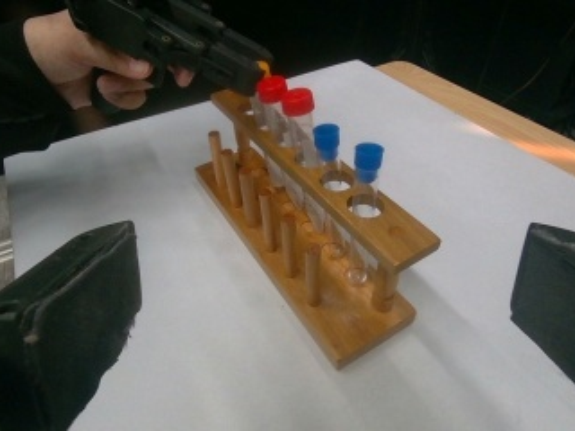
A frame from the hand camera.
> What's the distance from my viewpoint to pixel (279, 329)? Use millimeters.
277 millimeters
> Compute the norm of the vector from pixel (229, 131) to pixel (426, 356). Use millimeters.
333 millimeters
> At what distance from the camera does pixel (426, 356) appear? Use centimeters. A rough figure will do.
26 centimeters
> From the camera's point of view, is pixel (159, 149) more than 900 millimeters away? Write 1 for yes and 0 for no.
0
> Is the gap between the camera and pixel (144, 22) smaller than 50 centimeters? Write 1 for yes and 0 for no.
1
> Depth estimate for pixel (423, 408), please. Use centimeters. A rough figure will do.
23 centimeters
